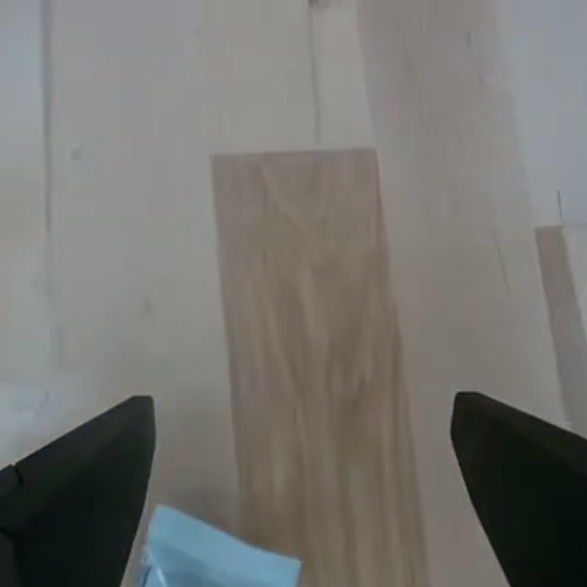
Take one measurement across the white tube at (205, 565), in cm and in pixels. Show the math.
Real size: about 3.7 cm
Edges: (143, 557), (298, 579)
Size in the image = sqrt((298 - 143)^2 + (579 - 557)^2) = 157 px
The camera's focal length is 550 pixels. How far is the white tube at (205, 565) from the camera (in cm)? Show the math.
Distance = focal length * real size / size in the image = 550 * 3.7 / 157 = 13.0 cm
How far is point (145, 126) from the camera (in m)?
0.148
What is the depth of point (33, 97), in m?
0.147
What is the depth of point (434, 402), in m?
0.145
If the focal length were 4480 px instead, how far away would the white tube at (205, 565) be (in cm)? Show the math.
Distance = focal length * real size / size in the image = 4480 * 3.7 / 157 = 105.6 cm
